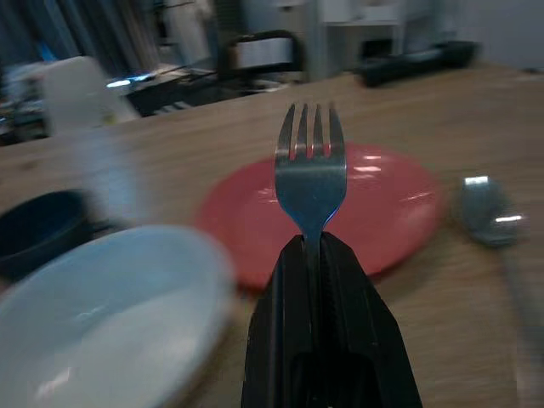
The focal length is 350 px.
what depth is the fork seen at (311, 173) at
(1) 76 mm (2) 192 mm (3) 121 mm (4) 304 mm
3
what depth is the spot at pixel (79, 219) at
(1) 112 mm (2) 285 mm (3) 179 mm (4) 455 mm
2
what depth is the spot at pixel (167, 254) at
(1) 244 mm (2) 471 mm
1
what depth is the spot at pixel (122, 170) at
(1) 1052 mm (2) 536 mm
2
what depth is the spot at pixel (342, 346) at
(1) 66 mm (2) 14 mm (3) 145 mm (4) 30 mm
1
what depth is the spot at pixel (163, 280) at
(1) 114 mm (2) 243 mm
2
